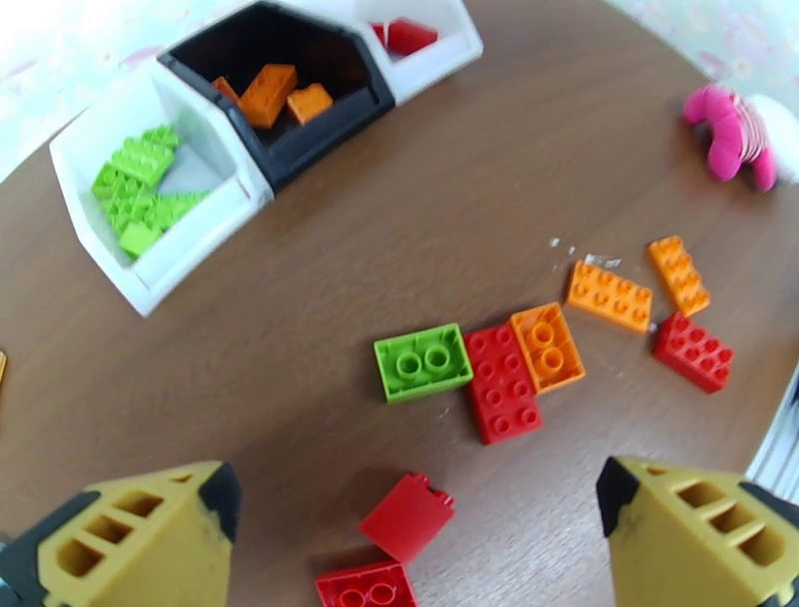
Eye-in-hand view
Suppose the small red lego @ 414,510 stays put and the lime green studded brick @ 145,161 gets nudged toward it. Seen from the camera, does the lime green studded brick @ 145,161 slide left or right? right
Would shifting the gripper to the left, as the camera sees it, shrink its sideways misalignment with the lime green studded brick @ 145,161? yes
Suppose we store range-from-camera for the small red lego @ 414,510 and the lime green studded brick @ 145,161. Which gets the minimum of the two ranges, the lime green studded brick @ 145,161 or the small red lego @ 414,510? the small red lego
Is the claim 'the small red lego @ 414,510 is nearer the camera than the lime green studded brick @ 145,161' true? yes
If the gripper moved a little to the right in this view, would it get closer to the pink plush toy @ 733,119? yes
Is there more horizontal room between the pink plush toy @ 733,119 and the left edge of the photo than between it and the right edge? yes
